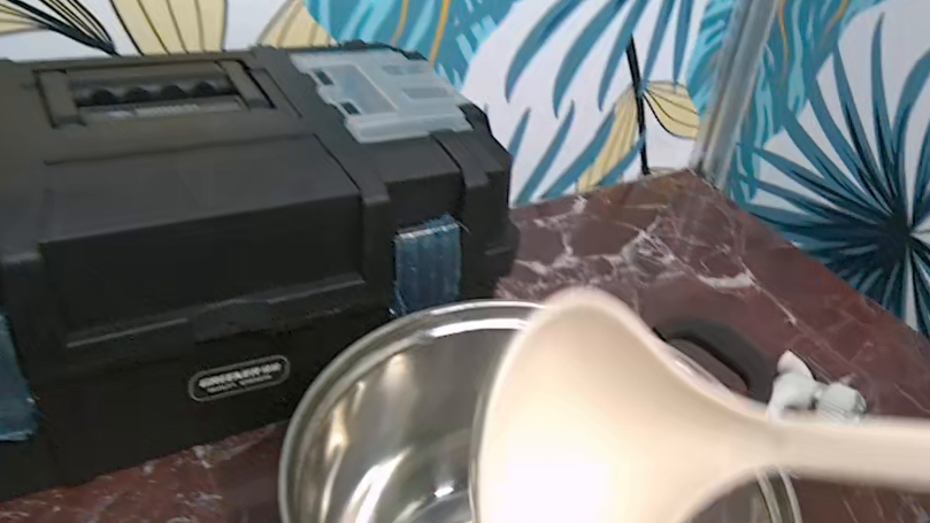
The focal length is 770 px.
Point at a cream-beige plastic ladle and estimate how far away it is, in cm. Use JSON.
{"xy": [617, 443], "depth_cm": 22.5}
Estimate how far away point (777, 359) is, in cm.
69.7
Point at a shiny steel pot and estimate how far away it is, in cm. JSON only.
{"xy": [373, 452], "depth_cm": 44.7}
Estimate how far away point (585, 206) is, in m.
0.849
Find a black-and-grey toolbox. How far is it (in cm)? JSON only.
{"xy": [51, 270], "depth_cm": 38.5}
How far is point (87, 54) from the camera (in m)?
0.543
